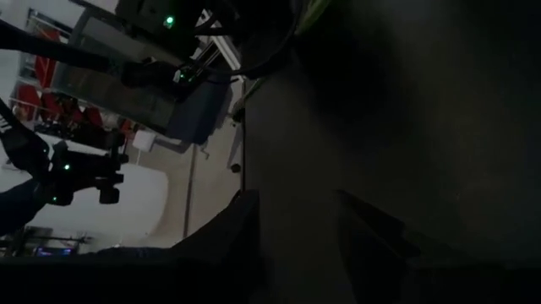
Query: how far pixel column 456, row 197 from pixel column 244, row 133
Report lengths in inches. Format: JSON
Result: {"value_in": 11.9}
Query: I want to know how far pixel column 283, row 146 is from the camera. Report lengths in inches. Format: JSON
Result: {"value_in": 14.0}
Query: Please tell me the depth of pixel column 129, row 189 as seen from the camera. Report lengths in inches. Format: JSON
Result: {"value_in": 95.4}
Query: What is the distance between pixel column 283, row 146 and pixel column 207, row 102, measured point to point, in inches? Format: JSON
Result: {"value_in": 43.5}
Query: How far is pixel column 244, row 133 beyond pixel column 456, row 197 as seen from the camera, in inches? Format: JSON
Result: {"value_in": 9.3}
Query: Based on this photo, what's the distance between pixel column 129, row 189 and pixel column 512, row 221, in inches? Format: JSON
Result: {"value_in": 105.2}
Query: In this picture, how far from the camera is pixel column 207, row 102, in inches? Format: JSON
Result: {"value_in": 54.3}
Query: Out of pixel column 398, row 149 and pixel column 512, row 221, which is closer in? Format: JSON
Result: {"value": "pixel column 512, row 221"}
